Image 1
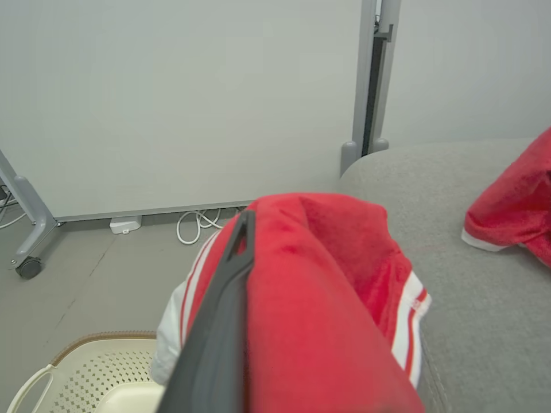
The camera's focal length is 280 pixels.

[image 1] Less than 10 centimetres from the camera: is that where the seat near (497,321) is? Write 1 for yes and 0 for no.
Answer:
0
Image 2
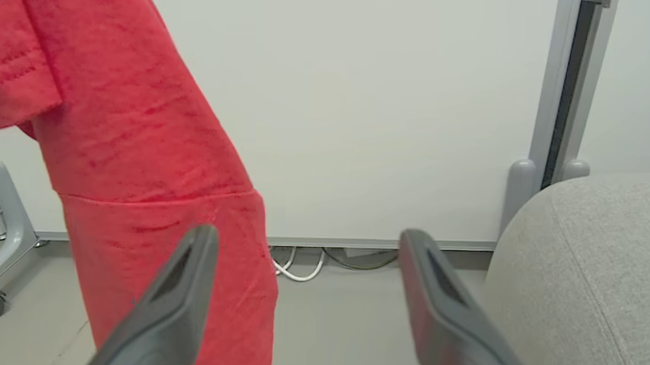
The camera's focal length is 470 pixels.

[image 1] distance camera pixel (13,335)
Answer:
about 61.6 centimetres
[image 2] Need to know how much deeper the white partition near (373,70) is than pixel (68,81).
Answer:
about 55.6 centimetres
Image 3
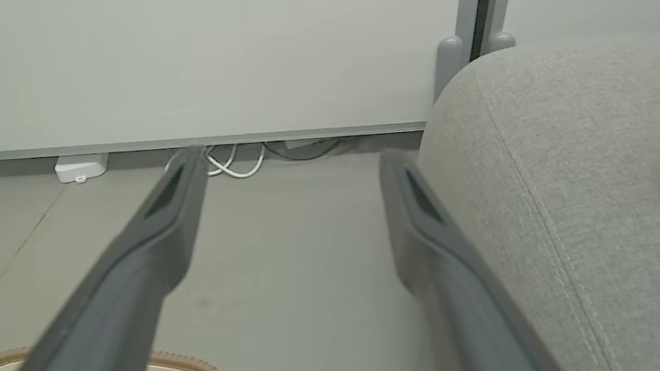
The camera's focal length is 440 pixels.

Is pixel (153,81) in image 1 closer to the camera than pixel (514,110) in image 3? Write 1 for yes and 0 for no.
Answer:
0
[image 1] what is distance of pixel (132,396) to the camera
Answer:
about 49.4 centimetres
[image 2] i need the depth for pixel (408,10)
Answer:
about 66.0 centimetres
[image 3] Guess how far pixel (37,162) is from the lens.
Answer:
about 89.2 centimetres
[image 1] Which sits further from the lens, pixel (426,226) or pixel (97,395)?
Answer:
pixel (97,395)
